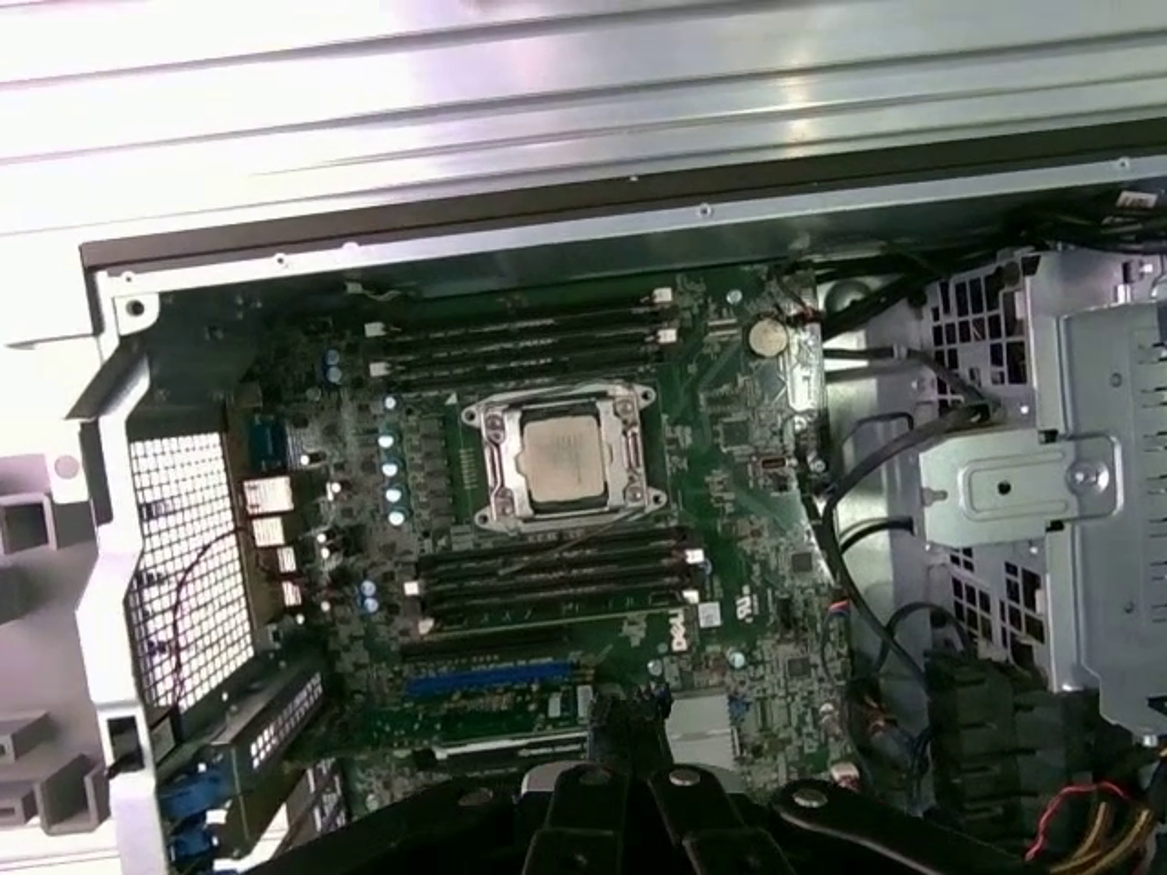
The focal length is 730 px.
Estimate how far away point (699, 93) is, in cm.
39.2
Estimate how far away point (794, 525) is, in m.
0.393
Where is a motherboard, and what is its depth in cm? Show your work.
Location: (560, 474)
Endpoints: (269, 552), (808, 526)
Span in pixels = √((808 - 269)² + (552 - 526)²) = 540 px
Actual span ≈ 28.7 cm
Depth = focal length · actual span / span in pixels = 730 · 28.7 / 540 = 38.8 cm
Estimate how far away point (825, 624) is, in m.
0.395
